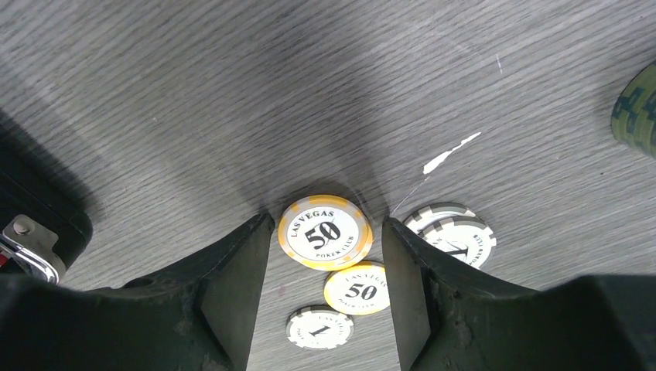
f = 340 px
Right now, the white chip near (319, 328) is 3.1 in from the gripper tips.
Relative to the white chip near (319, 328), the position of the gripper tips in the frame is higher.
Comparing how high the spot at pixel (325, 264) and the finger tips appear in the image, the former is lower.
